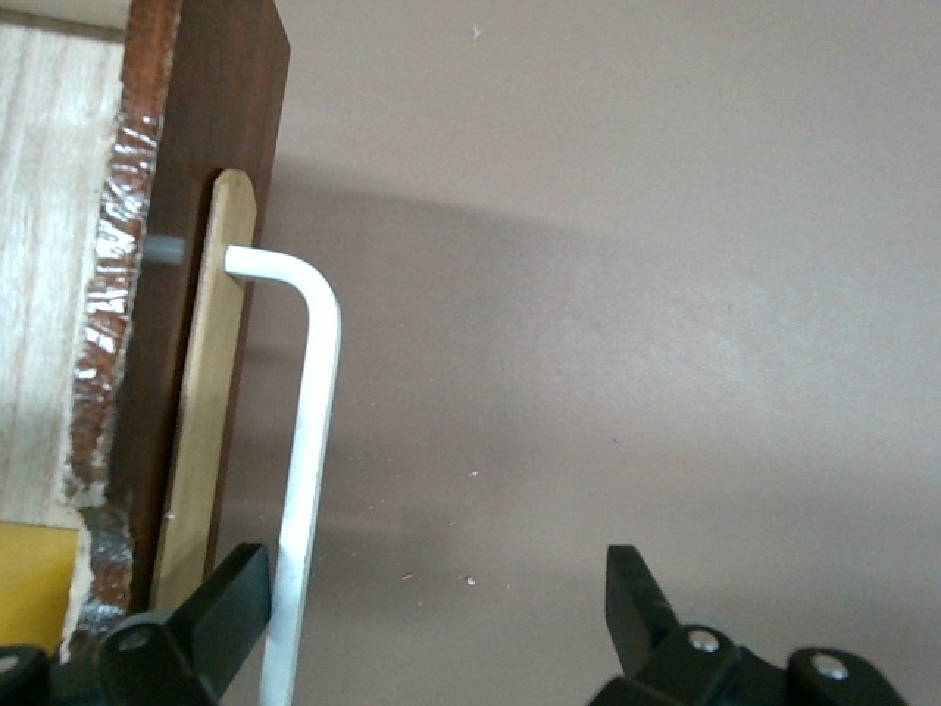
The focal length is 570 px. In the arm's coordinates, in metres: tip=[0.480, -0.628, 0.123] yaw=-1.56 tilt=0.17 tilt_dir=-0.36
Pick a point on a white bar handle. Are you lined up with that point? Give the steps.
White bar handle: pixel (250, 264)
Going straight down, the gripper lands at: (440, 498)
Error right in the picture: about -0.046 m
Error up in the picture: about 0.087 m
Picture right, in the arm's axes = (cos(yaw), sin(yaw)) = (cos(-1.56), sin(-1.56)) = (0.011, -1.000)
Picture up, in the arm's axes = (-sin(yaw), cos(yaw)) = (1.000, 0.011)
Move = error right * picture right + error up * picture up = -0.046 * (0.011, -1.000) + 0.087 * (1.000, 0.011) = (0.086, 0.047) m
Goal = tip + move = (0.480, -0.628) + (0.086, 0.047) = (0.566, -0.581) m
Distance to move = sqrt(0.086^2 + 0.047^2) = 0.098 m
Lined up (within 0.02 m)? 0.098 >= 0.02, so no
